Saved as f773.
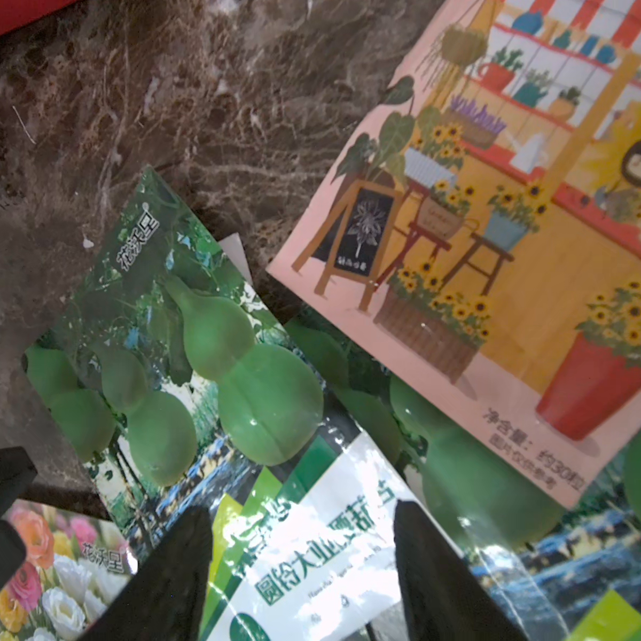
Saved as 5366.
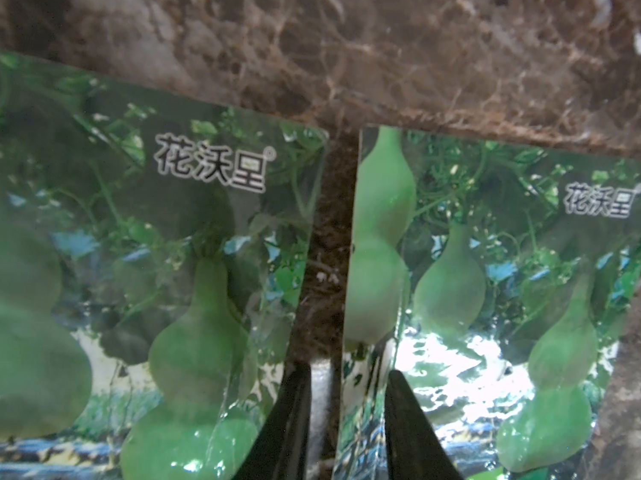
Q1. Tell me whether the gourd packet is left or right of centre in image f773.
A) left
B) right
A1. A)

